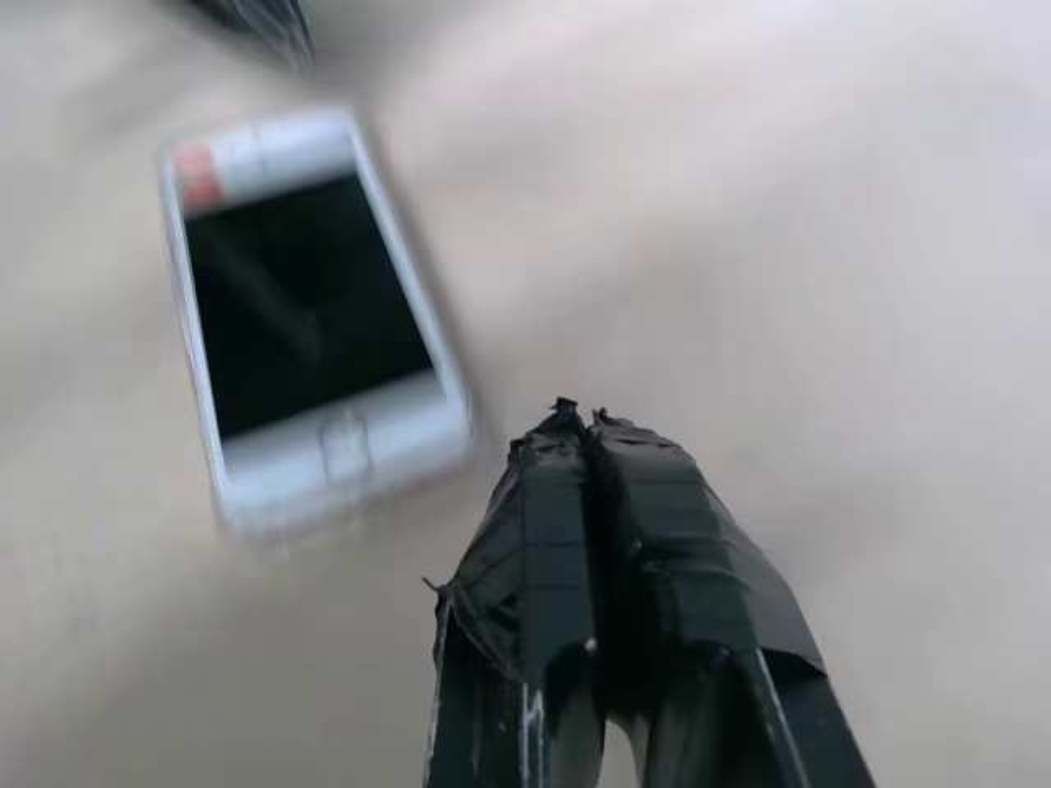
From the image, the width of the white smartphone is estimated at 5.9 cm.
